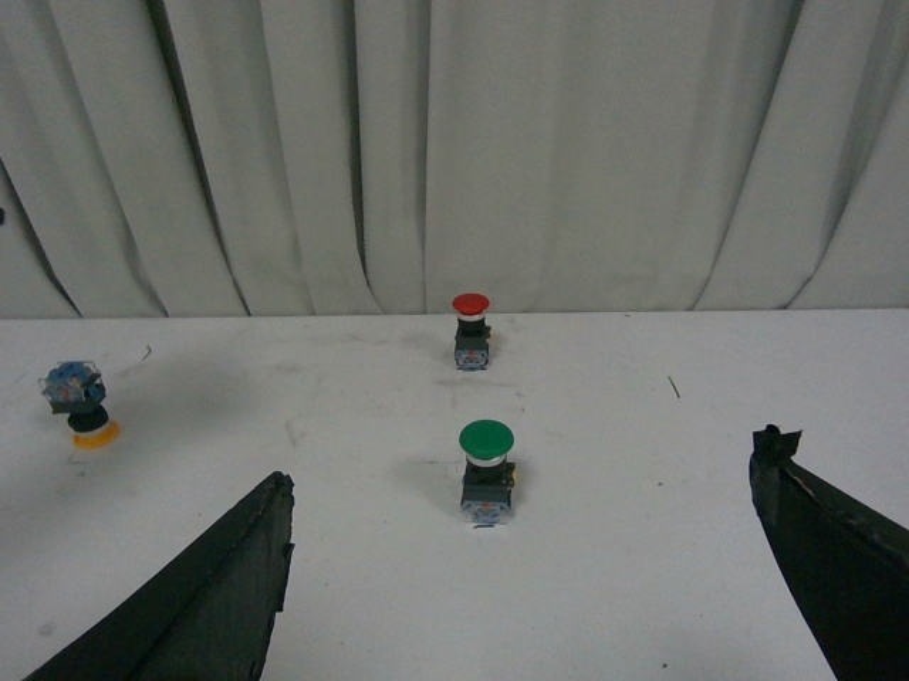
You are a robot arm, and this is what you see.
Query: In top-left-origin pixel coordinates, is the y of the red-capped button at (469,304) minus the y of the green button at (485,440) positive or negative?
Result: Negative.
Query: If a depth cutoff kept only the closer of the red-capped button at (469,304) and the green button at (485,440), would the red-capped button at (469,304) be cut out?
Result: Yes.
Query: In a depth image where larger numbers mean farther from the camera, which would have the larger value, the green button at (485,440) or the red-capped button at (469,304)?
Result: The red-capped button.
